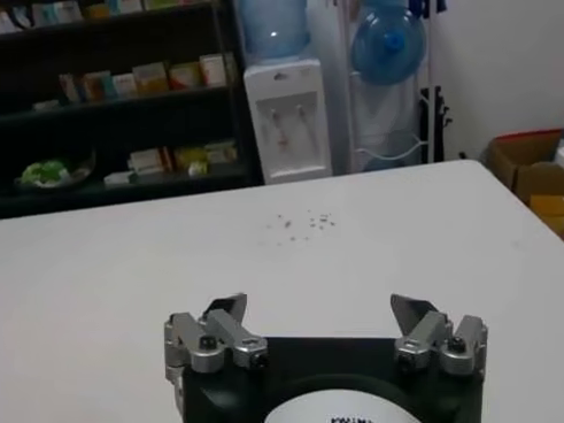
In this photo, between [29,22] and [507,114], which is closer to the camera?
[29,22]

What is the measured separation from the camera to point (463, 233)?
48.1cm

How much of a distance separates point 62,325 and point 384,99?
1725 millimetres

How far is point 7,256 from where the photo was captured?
64.6 centimetres

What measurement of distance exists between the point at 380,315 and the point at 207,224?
0.338m

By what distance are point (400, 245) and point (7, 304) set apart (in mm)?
537

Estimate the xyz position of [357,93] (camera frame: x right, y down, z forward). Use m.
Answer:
(0.371, -0.573, 1.831)

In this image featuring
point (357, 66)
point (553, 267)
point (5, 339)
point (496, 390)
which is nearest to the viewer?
point (496, 390)

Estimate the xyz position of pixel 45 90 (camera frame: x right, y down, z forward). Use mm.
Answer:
(-1156, -593, 1904)

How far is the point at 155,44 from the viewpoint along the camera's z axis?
5.879 ft

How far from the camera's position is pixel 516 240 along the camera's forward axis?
0.448m

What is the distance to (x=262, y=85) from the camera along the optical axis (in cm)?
147.0

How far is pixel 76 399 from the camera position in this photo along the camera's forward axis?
0.369 metres

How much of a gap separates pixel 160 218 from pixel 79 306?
212 millimetres

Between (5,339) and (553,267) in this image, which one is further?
(5,339)

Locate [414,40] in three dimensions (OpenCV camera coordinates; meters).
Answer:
(0.471, -0.607, 1.324)

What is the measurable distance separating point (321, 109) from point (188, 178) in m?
0.690

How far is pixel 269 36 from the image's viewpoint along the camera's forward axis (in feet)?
4.879

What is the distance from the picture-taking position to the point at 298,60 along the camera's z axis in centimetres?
151.9

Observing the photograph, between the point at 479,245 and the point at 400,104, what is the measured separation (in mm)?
1549

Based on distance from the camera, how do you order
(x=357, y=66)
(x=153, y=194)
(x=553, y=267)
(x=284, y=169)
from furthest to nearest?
(x=153, y=194) → (x=284, y=169) → (x=357, y=66) → (x=553, y=267)

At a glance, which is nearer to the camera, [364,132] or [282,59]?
[282,59]

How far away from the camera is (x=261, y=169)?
181.9 cm
